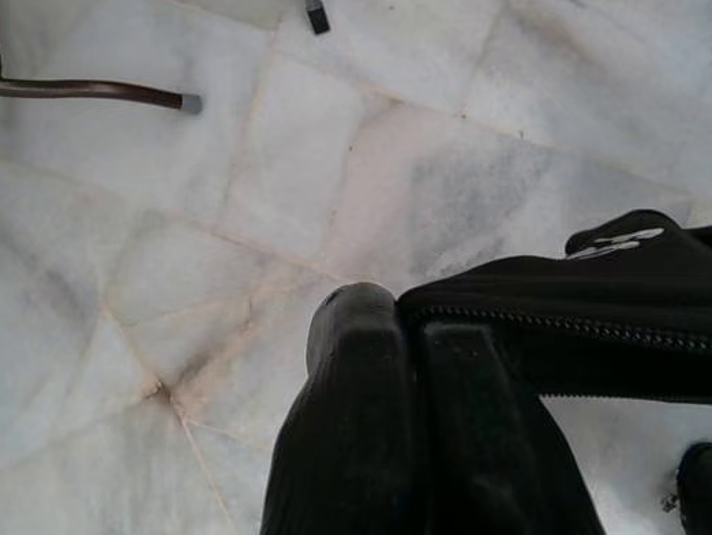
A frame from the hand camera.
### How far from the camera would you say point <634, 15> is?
Point <634, 15> sits about 70.2 cm away.

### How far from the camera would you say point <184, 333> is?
Point <184, 333> sits about 71.9 cm away.

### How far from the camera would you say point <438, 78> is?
Point <438, 78> sits about 71.5 cm away.

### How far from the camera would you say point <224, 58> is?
Point <224, 58> sits about 74.8 cm away.

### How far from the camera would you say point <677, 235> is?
Point <677, 235> sits about 14.5 cm away.

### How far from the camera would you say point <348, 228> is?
Point <348, 228> sits about 71.0 cm away.

